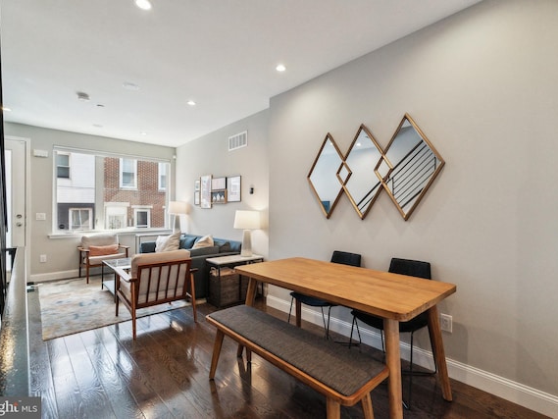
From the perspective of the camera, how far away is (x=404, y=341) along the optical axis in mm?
2353

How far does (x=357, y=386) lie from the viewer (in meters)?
1.29

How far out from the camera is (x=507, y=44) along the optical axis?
1.82 m

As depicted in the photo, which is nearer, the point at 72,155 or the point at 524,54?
the point at 524,54

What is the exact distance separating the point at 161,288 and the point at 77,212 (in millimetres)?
3731

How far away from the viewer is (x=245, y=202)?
178 inches

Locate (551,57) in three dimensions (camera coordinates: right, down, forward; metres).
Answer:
(1.71, -0.95, 1.66)

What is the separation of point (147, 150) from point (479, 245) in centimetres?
637

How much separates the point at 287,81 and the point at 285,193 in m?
1.32

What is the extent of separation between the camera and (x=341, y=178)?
281 cm

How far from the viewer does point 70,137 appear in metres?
5.34

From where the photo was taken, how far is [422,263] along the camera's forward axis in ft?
7.14

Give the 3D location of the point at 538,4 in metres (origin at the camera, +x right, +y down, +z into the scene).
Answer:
(1.67, -1.31, 1.70)

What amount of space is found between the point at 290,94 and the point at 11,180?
4923mm

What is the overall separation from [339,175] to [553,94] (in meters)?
1.63

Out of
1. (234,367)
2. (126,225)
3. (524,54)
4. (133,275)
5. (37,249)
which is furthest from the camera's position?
(126,225)

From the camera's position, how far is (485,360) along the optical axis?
1.91 meters

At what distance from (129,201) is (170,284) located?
3.78 m

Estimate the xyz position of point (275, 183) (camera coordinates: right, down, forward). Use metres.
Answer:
(-0.05, -0.34, 3.61)

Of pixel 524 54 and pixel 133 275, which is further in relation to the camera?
pixel 133 275

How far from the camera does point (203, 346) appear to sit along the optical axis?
262cm

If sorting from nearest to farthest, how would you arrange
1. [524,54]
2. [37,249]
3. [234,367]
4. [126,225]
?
[524,54] < [234,367] < [37,249] < [126,225]

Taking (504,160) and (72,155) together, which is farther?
(72,155)
